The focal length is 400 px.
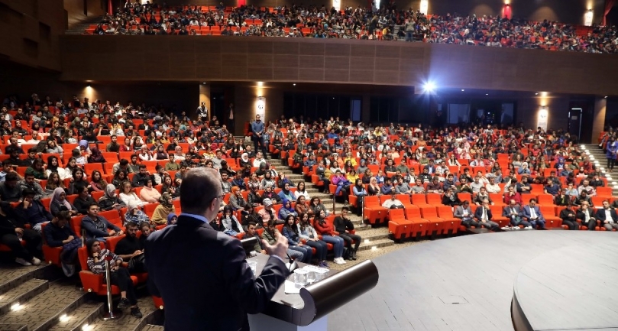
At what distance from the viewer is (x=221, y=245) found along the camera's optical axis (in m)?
1.17

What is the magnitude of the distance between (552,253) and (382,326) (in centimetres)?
208

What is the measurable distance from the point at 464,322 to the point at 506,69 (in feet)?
40.5

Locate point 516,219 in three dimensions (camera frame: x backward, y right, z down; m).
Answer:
(-7.75, 4.04, 1.04)

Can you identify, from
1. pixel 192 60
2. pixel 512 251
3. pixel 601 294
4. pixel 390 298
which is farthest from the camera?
pixel 192 60

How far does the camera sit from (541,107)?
604 inches

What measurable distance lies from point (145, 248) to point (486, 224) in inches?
284

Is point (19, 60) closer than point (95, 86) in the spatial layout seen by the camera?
Yes

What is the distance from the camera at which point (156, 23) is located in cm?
1240

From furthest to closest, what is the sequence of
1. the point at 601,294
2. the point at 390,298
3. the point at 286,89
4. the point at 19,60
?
1. the point at 286,89
2. the point at 19,60
3. the point at 390,298
4. the point at 601,294

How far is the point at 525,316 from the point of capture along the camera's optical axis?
241cm

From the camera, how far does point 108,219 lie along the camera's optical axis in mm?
5137

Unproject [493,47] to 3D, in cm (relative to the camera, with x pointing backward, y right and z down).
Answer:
(-1306, 609, -387)

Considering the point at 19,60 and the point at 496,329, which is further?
the point at 19,60

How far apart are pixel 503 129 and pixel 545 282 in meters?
12.8

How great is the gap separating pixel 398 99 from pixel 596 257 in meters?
12.1

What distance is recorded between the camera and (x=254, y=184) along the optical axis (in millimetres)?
7246

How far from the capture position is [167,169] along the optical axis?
7562 mm

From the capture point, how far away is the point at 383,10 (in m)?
15.1

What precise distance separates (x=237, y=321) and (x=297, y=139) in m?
9.61

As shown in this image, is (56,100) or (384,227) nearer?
(384,227)

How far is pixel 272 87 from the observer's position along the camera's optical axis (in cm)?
1416

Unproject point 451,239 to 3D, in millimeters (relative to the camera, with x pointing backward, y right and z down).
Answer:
(-5344, 1914, 998)
